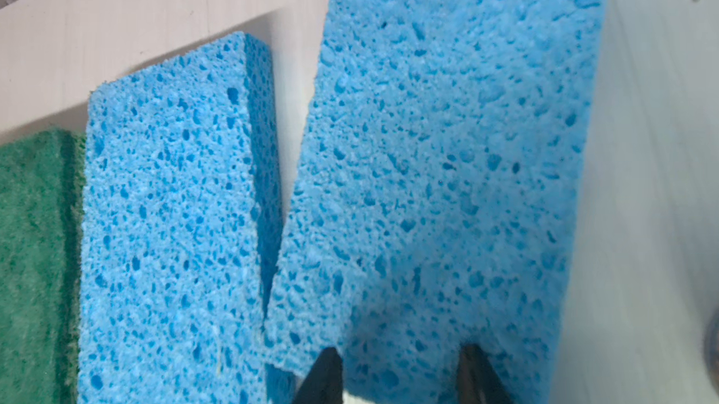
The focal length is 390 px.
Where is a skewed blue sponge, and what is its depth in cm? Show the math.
Location: (429, 238)
Endpoints: (305, 134), (578, 180)
Size in the image = √((578 - 305)² + (180 - 134)²) = 277 px
Actual size ≈ 7.5 cm
Distance = focal length × actual size / size in the image = 390 × 7.5 / 277 = 10.6 cm
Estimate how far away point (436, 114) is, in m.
0.106
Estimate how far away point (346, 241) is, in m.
0.107
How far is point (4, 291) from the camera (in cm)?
14.9
